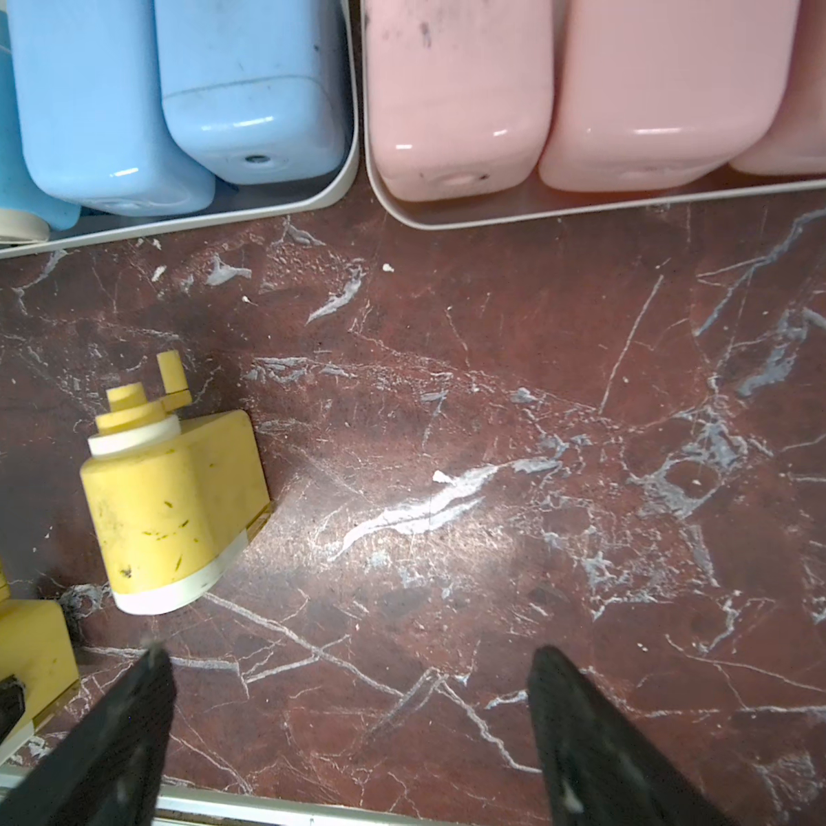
From the fingertips, the distance to the yellow sharpener at pixel (173, 477) comes to 0.115 m.
